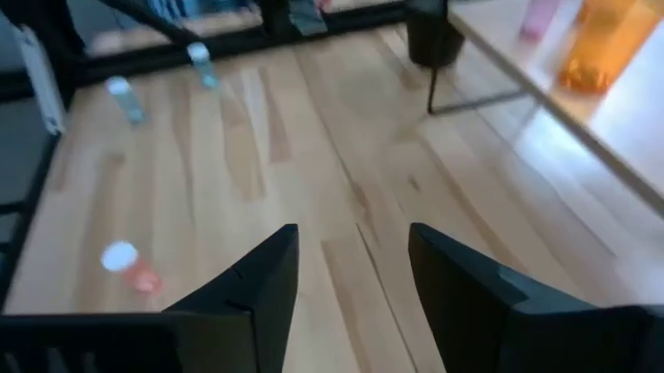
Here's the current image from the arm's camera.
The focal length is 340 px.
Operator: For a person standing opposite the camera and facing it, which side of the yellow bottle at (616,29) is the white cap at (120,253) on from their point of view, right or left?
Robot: Right
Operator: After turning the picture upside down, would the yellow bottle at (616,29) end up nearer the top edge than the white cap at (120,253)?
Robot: No
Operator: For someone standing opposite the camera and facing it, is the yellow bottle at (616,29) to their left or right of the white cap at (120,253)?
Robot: Left
